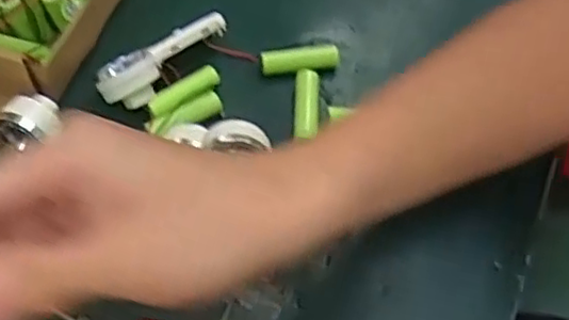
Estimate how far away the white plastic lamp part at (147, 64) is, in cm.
44.8
